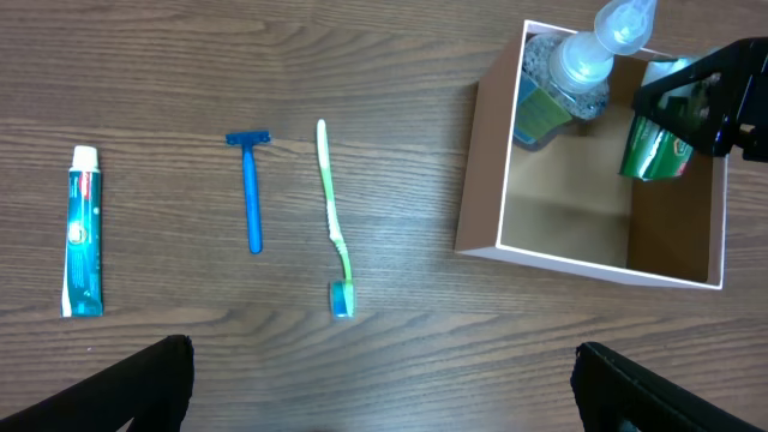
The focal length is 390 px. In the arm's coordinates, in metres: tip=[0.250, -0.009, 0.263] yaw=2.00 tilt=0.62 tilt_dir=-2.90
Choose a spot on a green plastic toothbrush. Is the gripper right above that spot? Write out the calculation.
Green plastic toothbrush: pixel (342, 288)
Spot straight below the gripper: (345, 296)
Gap right in the picture ~ -0.002 m
Gap up in the picture ~ 0.007 m
Picture right, in the arm's axes = (cos(yaw), sin(yaw)) = (cos(2.00), sin(2.00)) = (-0.416, 0.909)
Picture up, in the arm's axes = (-sin(yaw), cos(yaw)) = (-0.909, -0.416)
Move = gap right * picture right + gap up * picture up = -0.002 * (-0.416, 0.909) + 0.007 * (-0.909, -0.416) = (-0.006, -0.005) m
New position = tip + move = (0.250, -0.009) + (-0.006, -0.005) = (0.244, -0.014) m
Length of the move = sqrt((-0.006)**2 + (-0.005)**2) = 0.008 m
Lined up (within 0.02 m)? 0.008 < 0.02, so yes
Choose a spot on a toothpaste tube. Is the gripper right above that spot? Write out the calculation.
Toothpaste tube: pixel (81, 292)
Spot straight below the gripper: (345, 296)
Gap right in the picture ~ -0.225 m
Gap up in the picture ~ 0.002 m
Picture right, in the arm's axes = (cos(yaw), sin(yaw)) = (cos(2.00), sin(2.00)) = (-0.416, 0.909)
Picture up, in the arm's axes = (-sin(yaw), cos(yaw)) = (-0.909, -0.416)
Move = gap right * picture right + gap up * picture up = -0.225 * (-0.416, 0.909) + 0.002 * (-0.909, -0.416) = (0.092, -0.205) m
New position = tip + move = (0.250, -0.009) + (0.092, -0.205) = (0.342, -0.214) m
Length of the move = sqrt(0.092**2 + (-0.205)**2) = 0.225 m
Lined up (within 0.02 m)? 0.225 >= 0.02, so no
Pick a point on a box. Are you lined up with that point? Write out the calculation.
Box: pixel (561, 216)
Spot straight below the gripper: (345, 296)
Gap right in the picture ~ 0.220 m
Gap up in the picture ~ 0.081 m
Picture right, in the arm's axes = (cos(yaw), sin(yaw)) = (cos(2.00), sin(2.00)) = (-0.416, 0.909)
Picture up, in the arm's axes = (-sin(yaw), cos(yaw)) = (-0.909, -0.416)
Move = gap right * picture right + gap up * picture up = 0.220 * (-0.416, 0.909) + 0.081 * (-0.909, -0.416) = (-0.165, 0.166) m
New position = tip + move = (0.250, -0.009) + (-0.165, 0.166) = (0.085, 0.157) m
Length of the move = sqrt((-0.165)**2 + 0.166**2) = 0.234 m
Lined up (within 0.02 m)? 0.234 >= 0.02, so no
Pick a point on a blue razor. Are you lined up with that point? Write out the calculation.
Blue razor: pixel (246, 139)
Spot straight below the gripper: (345, 296)
Gap right in the picture ~ -0.096 m
Gap up in the picture ~ 0.143 m
Picture right, in the arm's axes = (cos(yaw), sin(yaw)) = (cos(2.00), sin(2.00)) = (-0.416, 0.909)
Picture up, in the arm's axes = (-sin(yaw), cos(yaw)) = (-0.909, -0.416)
Move = gap right * picture right + gap up * picture up = -0.096 * (-0.416, 0.909) + 0.143 * (-0.909, -0.416) = (-0.090, -0.147) m
New position = tip + move = (0.250, -0.009) + (-0.090, -0.147) = (0.160, -0.156) m
Length of the move = sqrt((-0.090)**2 + (-0.147)**2) = 0.172 m
Lined up (within 0.02 m)? 0.172 >= 0.02, so no
